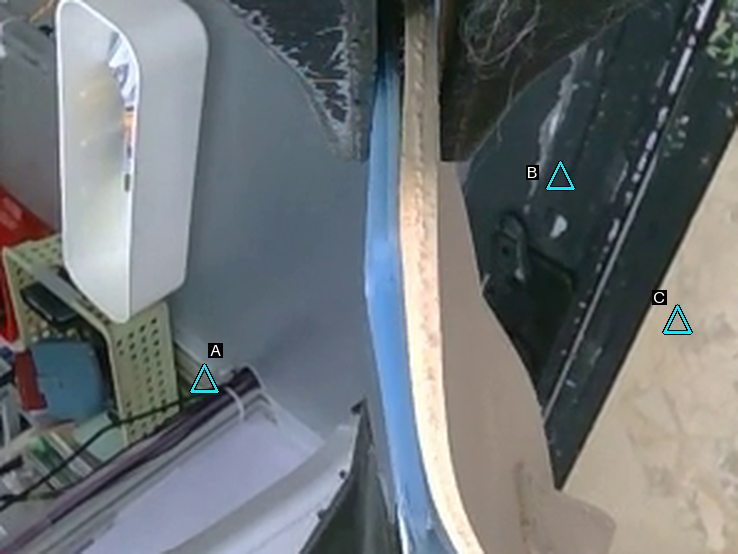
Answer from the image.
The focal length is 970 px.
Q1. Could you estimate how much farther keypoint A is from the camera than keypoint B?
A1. Roughly 453 mm.

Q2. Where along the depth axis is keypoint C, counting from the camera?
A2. 626 mm.

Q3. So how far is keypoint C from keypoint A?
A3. Somewhere around 602 mm.

